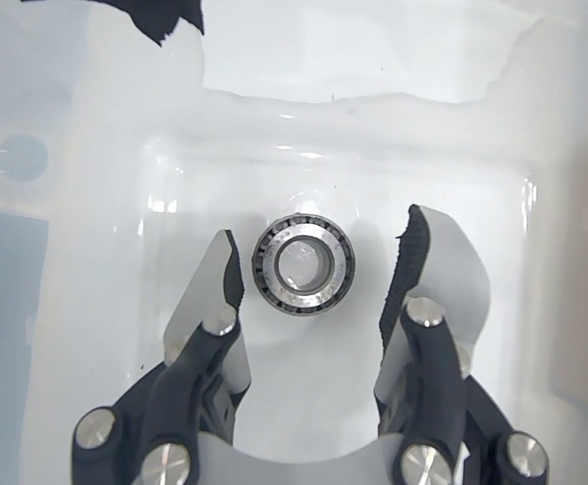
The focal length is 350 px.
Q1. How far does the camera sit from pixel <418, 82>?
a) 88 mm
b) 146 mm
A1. a

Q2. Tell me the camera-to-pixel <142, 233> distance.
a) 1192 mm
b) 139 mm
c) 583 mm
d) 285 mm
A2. b

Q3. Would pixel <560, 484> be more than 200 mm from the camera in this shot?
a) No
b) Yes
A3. a

